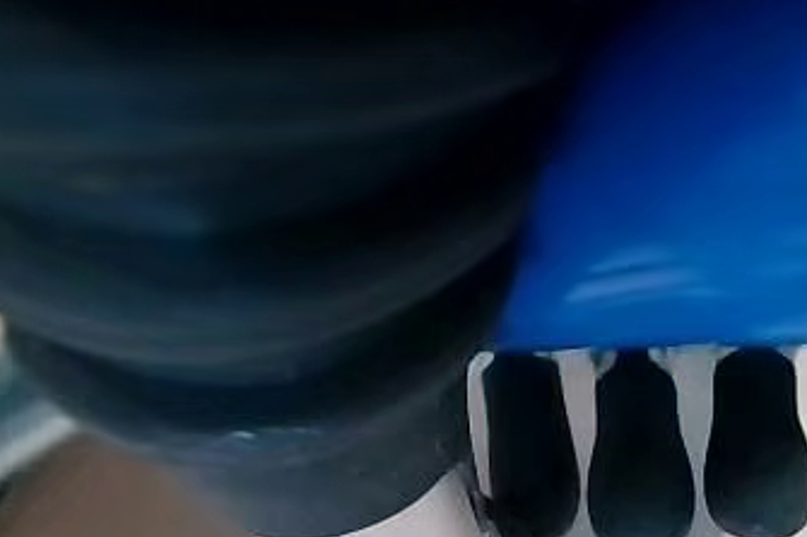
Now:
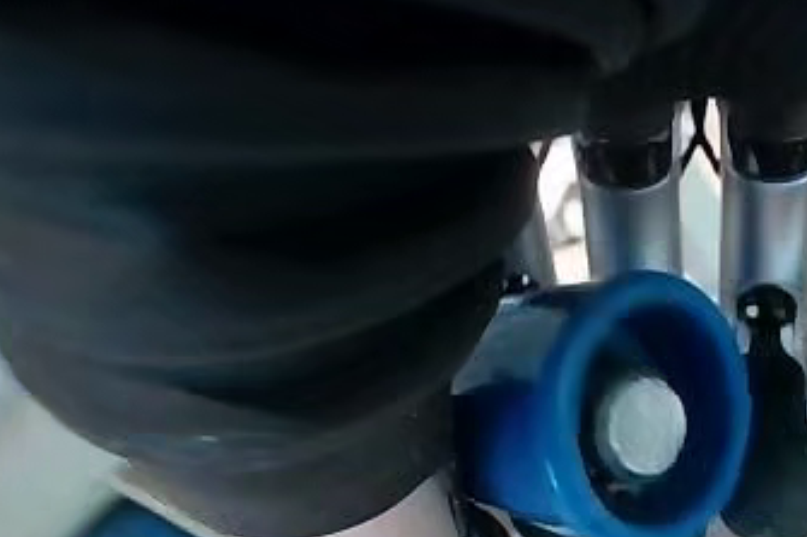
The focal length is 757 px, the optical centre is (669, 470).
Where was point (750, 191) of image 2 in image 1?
moved
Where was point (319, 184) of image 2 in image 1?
on the gripper
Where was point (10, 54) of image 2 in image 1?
on the gripper
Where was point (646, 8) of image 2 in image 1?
on the gripper
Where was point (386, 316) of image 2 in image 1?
on the gripper
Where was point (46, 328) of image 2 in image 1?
on the gripper
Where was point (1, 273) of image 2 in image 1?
on the gripper
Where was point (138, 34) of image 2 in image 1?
on the gripper
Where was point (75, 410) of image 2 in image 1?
on the gripper
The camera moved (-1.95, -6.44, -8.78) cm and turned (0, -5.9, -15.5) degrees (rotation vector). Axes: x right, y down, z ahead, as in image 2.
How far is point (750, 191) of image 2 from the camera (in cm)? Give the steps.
In image 1: it moved, so can't triangulate
Depth ≈ 13.1 cm
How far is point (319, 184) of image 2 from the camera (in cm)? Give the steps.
In image 1: it moves with the camera, so can't triangulate
Depth ≈ 5.3 cm
